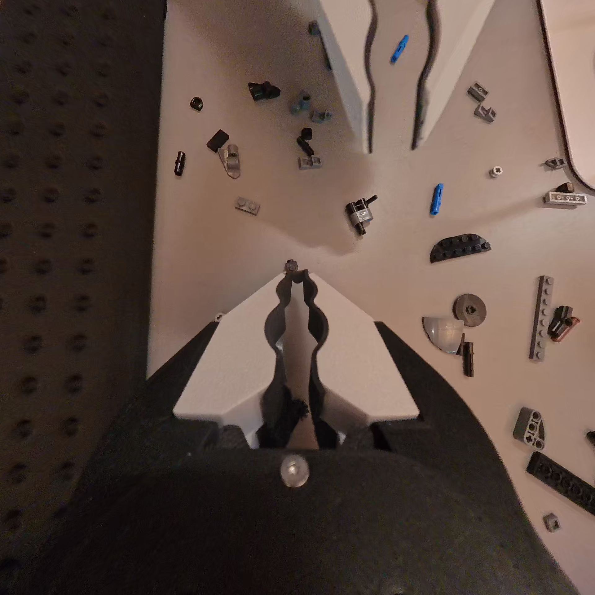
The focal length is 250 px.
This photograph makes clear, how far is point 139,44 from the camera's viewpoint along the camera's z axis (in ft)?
0.561

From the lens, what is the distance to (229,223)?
177 mm

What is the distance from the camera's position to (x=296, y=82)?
0.645ft

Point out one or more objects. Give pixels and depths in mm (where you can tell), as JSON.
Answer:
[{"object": "small dark round lego stud", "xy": [291, 266]}, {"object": "pale worktop", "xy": [206, 244], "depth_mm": 173}]

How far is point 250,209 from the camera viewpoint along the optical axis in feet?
0.577

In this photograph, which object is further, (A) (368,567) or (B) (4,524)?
(B) (4,524)

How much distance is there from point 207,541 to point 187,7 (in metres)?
0.318

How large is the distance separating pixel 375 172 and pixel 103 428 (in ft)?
0.794

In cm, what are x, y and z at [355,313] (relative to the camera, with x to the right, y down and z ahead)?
(2.3, 0.6, 9.9)

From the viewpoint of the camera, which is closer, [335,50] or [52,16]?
[335,50]

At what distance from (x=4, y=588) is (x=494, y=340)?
1.017 feet

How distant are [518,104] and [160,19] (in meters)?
0.293

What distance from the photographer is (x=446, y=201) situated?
0.636 ft

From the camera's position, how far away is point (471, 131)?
20.5cm

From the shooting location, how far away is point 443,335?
0.173m

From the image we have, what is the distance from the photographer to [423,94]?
0.359 feet

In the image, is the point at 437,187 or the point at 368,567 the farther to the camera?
the point at 437,187

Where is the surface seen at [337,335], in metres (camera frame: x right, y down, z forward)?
(0.014, 0.013, 0.089)
